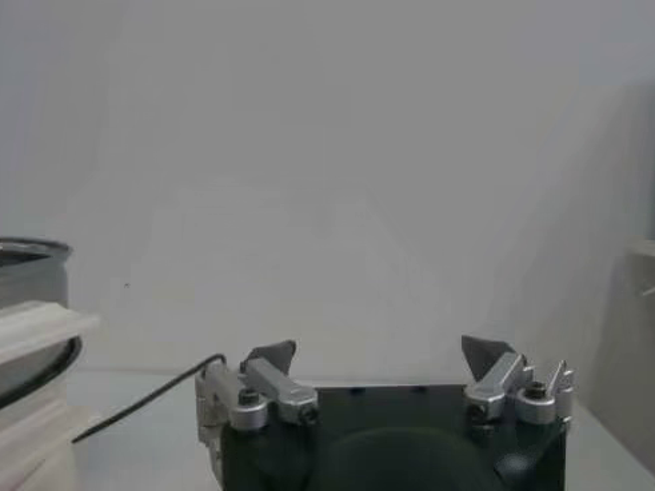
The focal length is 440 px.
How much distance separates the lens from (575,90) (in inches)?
21.59

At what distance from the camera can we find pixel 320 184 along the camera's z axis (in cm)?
61.4

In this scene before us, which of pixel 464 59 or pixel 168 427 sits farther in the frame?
pixel 464 59

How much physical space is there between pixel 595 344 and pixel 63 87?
0.825 meters

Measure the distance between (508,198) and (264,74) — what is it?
0.370 meters

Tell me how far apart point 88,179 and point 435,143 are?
48.9cm

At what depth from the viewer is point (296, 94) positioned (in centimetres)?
60.3

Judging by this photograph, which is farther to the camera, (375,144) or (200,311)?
(200,311)

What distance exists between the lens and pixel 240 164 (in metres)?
0.629

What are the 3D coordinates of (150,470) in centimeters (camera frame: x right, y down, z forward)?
(-16.7, 21.3, 42.7)

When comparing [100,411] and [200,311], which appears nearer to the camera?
[100,411]

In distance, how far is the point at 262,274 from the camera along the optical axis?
25.06 inches

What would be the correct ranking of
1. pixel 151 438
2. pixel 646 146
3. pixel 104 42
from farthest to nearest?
1. pixel 104 42
2. pixel 646 146
3. pixel 151 438

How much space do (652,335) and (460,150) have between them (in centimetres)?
37.9

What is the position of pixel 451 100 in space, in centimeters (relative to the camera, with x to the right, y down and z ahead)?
(16.4, -19.1, 56.9)

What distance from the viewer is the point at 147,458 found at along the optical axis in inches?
17.57

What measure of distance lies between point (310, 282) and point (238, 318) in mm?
119

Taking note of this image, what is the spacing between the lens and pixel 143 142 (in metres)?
0.639

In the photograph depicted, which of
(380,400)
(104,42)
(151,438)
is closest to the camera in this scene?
(380,400)

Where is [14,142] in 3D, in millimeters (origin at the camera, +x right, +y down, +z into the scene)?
(-436, -144, 655)

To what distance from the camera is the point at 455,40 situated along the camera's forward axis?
559 mm

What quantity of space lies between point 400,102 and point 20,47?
0.519m

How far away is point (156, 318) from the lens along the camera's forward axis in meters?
0.671
